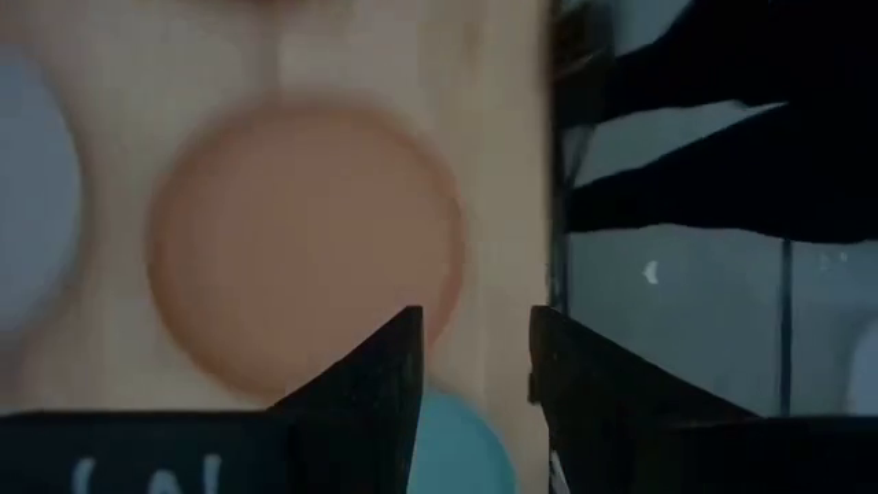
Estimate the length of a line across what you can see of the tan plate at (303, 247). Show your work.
Physical size ≈ 19.7 cm
Opposite edges: (153, 293), (454, 186)
Apparent size = √((454 − 153)² + (293 − 186)²) = 319 px
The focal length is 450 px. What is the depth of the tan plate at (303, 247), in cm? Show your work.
Depth = focal length × physical size / apparent size = 450 × 19.7 / 319 = 27.8 cm
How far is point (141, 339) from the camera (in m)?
0.24
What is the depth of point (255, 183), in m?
0.27
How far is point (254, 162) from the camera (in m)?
0.27
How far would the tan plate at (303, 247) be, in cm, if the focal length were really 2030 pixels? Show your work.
Depth = focal length × physical size / apparent size = 2030 × 19.7 / 319 = 125.4 cm
